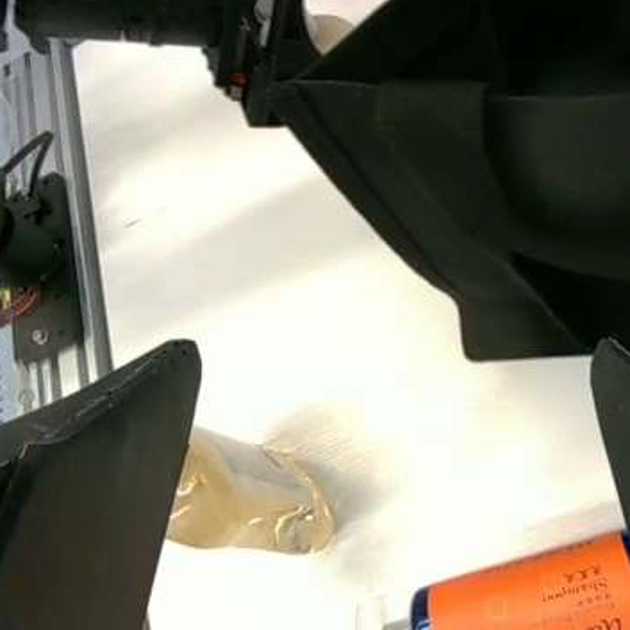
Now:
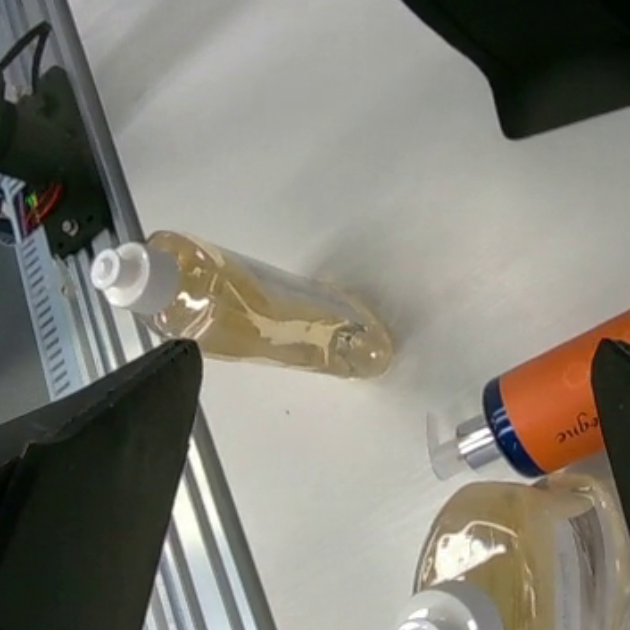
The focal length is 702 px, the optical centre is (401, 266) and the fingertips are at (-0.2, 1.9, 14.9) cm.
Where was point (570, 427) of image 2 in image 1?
out of view
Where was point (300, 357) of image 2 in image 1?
[252, 541]
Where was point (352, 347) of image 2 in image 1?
[298, 529]
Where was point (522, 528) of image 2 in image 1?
out of view
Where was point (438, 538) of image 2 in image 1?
out of view
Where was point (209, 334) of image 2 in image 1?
[182, 525]
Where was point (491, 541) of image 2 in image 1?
out of view
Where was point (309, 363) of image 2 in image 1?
[258, 544]
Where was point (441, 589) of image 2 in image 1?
out of view
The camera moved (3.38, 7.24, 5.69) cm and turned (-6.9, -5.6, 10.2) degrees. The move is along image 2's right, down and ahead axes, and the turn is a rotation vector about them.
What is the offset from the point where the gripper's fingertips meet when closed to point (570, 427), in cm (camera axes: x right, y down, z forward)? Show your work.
Same point in image 1: out of view, so can't triangulate
Depth by eye: about 33.2 cm
Right of the camera = (x - centre x) * depth / focal length = (570 - 401) * 33.2 / 702 = 8.0 cm
Down from the camera = (y - centre y) * depth / focal length = (427 - 266) * 33.2 / 702 = 7.6 cm
Offset = (right, down, depth) - fingertips = (8.0, 7.6, 33.2) - (-0.2, 1.9, 14.9) = (8.2, 5.7, 18.3) cm
Between the fingers? no
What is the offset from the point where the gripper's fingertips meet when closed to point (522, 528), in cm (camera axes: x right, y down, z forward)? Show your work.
Same point in image 1: out of view, so can't triangulate
Depth by eye: about 24.2 cm
Right of the camera = (x - centre x) * depth / focal length = (522 - 401) * 24.2 / 702 = 4.2 cm
Down from the camera = (y - centre y) * depth / focal length = (528 - 266) * 24.2 / 702 = 9.0 cm
Offset = (right, down, depth) - fingertips = (4.2, 9.0, 24.2) - (-0.2, 1.9, 14.9) = (4.4, 7.1, 9.3) cm
Between the fingers? no
